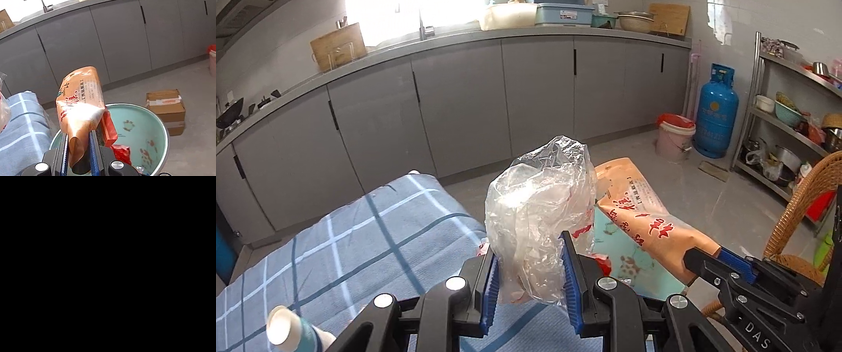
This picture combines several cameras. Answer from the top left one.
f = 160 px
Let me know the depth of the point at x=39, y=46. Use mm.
1066 millimetres
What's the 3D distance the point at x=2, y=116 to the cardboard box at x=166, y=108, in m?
0.773 metres
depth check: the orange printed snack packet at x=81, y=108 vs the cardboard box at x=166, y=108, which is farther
The cardboard box
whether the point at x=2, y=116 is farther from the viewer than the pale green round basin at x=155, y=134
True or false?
False
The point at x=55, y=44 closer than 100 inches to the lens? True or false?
True
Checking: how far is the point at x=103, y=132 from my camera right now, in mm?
135 millimetres
